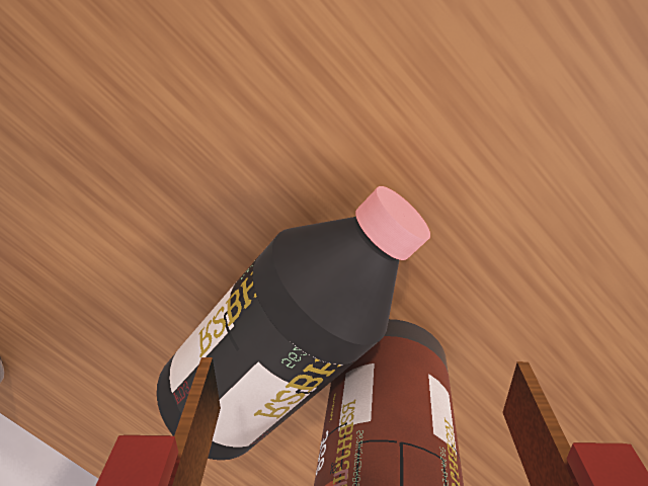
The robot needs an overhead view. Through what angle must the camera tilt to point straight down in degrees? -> 29
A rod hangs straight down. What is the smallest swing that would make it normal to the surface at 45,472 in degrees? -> 90
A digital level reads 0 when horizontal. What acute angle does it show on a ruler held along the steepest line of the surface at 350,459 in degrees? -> 90
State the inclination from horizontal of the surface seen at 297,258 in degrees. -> 62
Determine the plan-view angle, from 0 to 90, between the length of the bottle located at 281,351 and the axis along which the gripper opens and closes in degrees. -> 52
